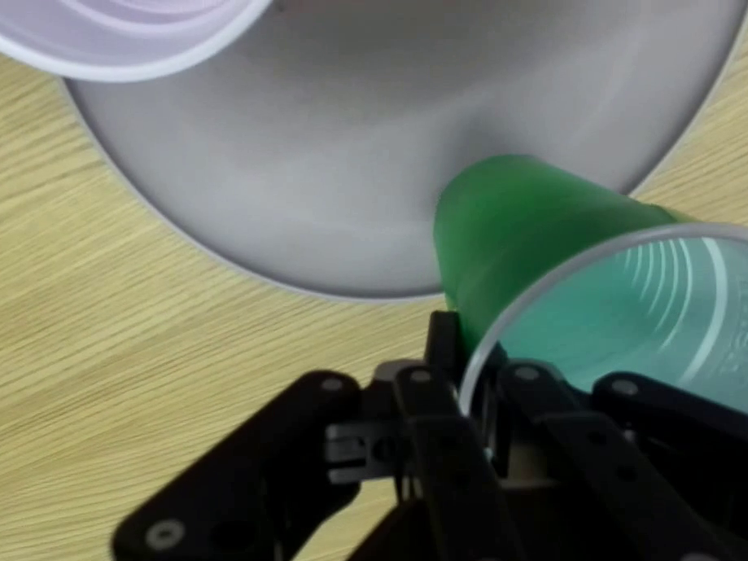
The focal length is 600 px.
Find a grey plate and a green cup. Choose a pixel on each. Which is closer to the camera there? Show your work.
Grey plate: at (293, 147), depth ≈ 26.4 cm
Green cup: at (608, 286), depth ≈ 21.2 cm
Comparison: 21.2 < 26.4
Closer to the camera: green cup
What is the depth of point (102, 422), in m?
0.353
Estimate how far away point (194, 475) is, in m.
0.098
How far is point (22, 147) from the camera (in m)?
0.267
